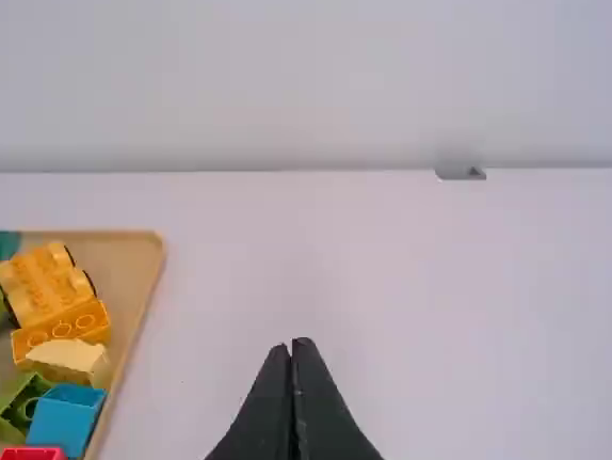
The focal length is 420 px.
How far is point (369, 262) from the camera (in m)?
0.41
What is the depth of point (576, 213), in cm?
48.7
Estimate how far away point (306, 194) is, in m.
0.52
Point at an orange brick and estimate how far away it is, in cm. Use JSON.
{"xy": [77, 321], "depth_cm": 31.0}
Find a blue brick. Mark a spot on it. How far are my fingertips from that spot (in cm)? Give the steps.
Where the fingertips would meet: at (292, 364), depth ≈ 9.5 cm
Blue brick: at (65, 422), depth ≈ 24.0 cm
Ahead = object depth − fingertip depth = 24.0 − 9.5 = 14.5 cm
Right of the fingertips ≈ -13.2 cm
Down from the fingertips ≈ 8.7 cm
Total distance = √(ahead² + right² + down²) = √(14.5² + (-13.2)² + 8.7²) = 21.5 cm
